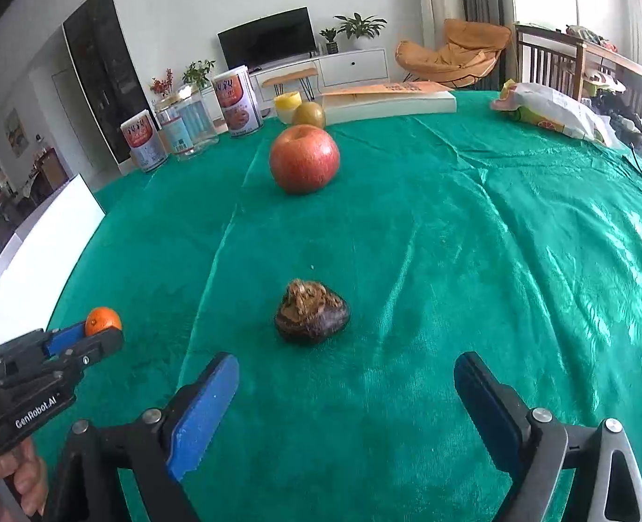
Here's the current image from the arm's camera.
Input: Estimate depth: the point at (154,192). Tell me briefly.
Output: The point at (154,192) sits about 0.400 meters away.
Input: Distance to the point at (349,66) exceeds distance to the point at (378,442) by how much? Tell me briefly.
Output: Roughly 2.095 meters farther from the camera.
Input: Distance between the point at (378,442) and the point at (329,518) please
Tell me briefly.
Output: I'd say 0.046 meters.
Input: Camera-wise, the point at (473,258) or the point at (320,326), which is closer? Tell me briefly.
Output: The closer one is the point at (320,326).
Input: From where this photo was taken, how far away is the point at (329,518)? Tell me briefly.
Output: Roughly 0.092 meters from the viewpoint.
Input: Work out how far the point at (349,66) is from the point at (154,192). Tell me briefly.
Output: Approximately 2.521 meters.
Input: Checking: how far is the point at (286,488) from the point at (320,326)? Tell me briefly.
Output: ~0.087 meters
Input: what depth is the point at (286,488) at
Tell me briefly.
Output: Depth: 0.107 meters.
